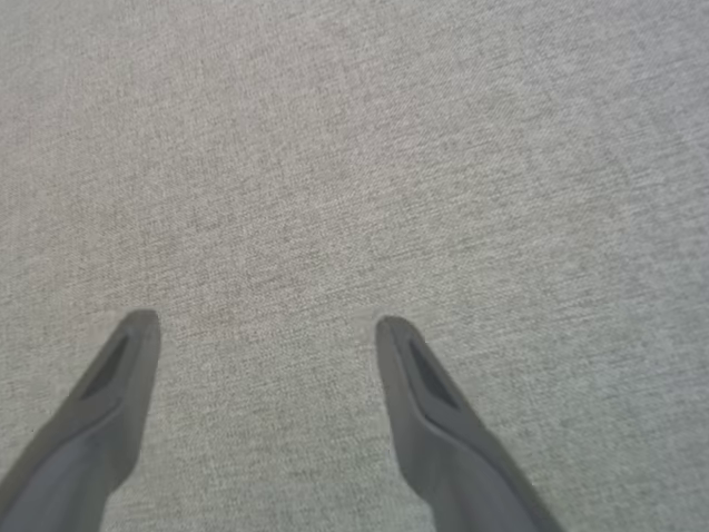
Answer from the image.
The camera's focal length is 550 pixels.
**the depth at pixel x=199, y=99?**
about 19.7 cm

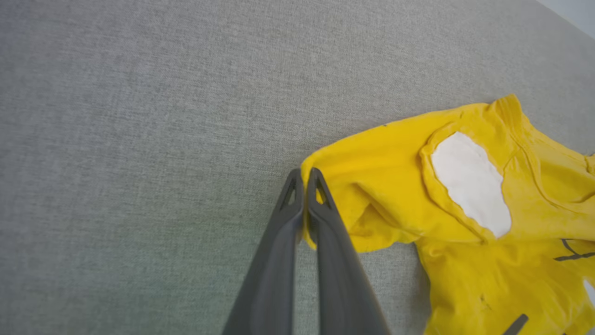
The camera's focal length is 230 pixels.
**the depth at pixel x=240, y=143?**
about 12.1 cm

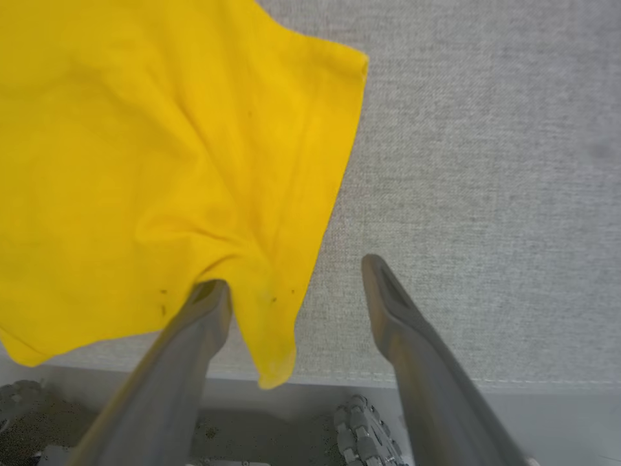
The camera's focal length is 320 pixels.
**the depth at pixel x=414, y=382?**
about 7.0 cm

